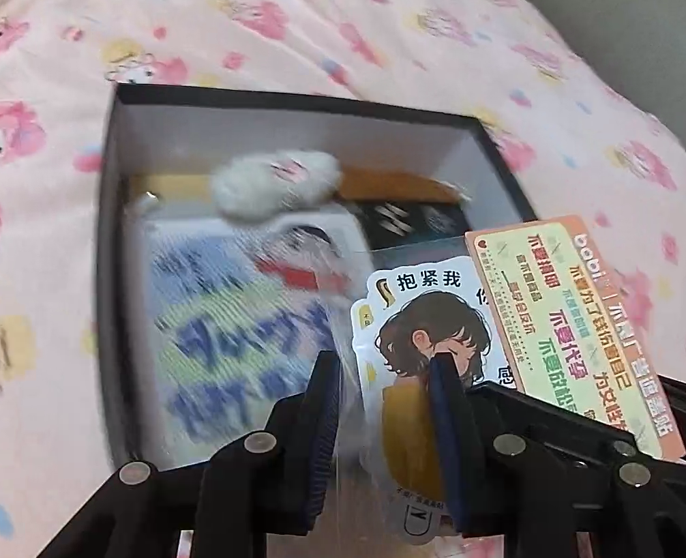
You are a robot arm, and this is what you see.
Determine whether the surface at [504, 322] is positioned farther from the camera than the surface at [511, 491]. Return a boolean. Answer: True
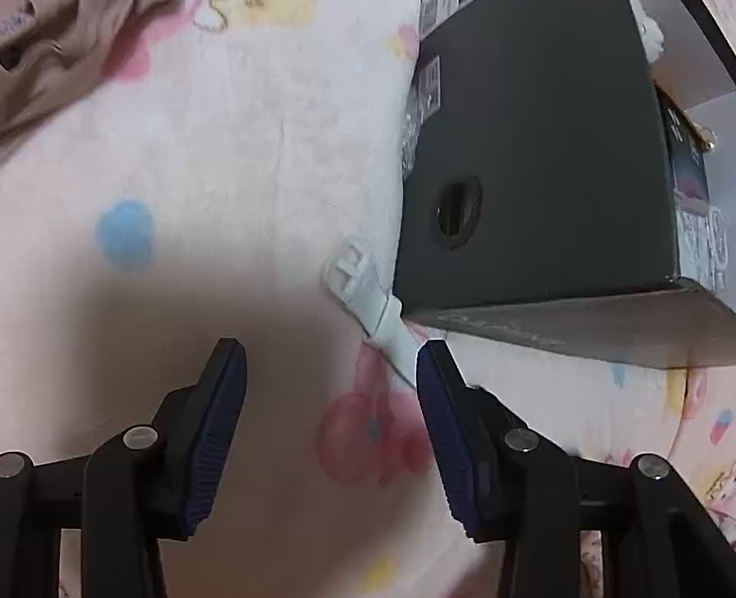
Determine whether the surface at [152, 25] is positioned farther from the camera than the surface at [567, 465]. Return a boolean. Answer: True
